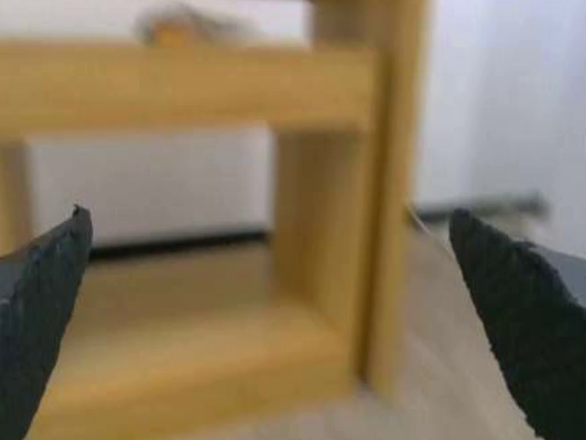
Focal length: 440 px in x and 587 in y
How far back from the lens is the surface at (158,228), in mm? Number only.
1303
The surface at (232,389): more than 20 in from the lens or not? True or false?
True
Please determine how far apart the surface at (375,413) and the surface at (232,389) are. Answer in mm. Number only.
281
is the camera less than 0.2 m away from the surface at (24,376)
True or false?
True
